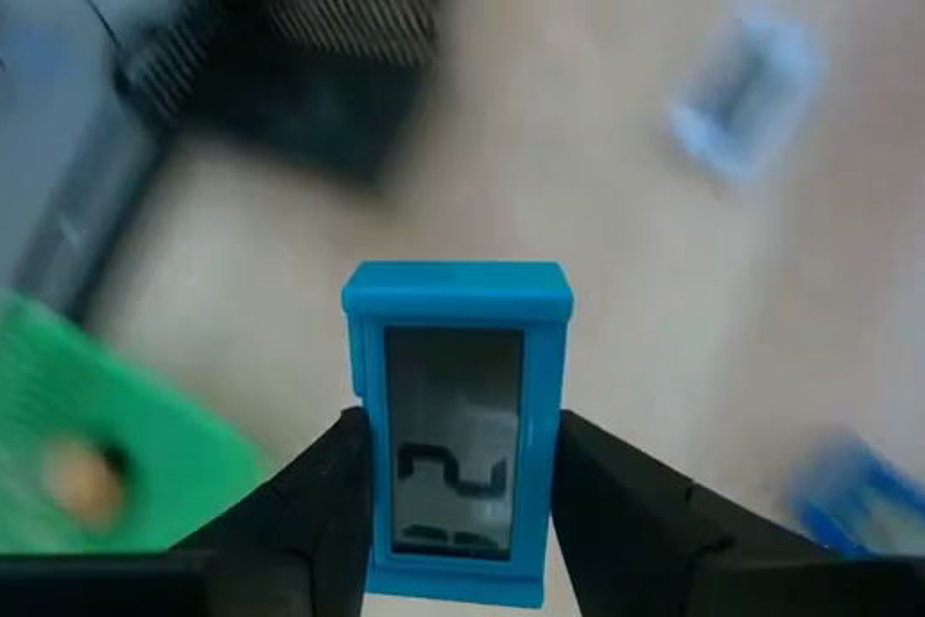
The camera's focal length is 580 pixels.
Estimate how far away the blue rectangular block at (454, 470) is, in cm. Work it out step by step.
Physical size ≈ 5.9 cm
Endpoints: (453, 600), (457, 262)
Size in pixels = √((457 − 453)² + (600 − 262)²) = 338 px
Depth = focal length × physical size / size in pixels = 580 × 5.9 / 338 = 10.1 cm
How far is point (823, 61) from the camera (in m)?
0.260
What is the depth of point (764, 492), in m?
0.221
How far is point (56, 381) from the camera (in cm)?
28.6
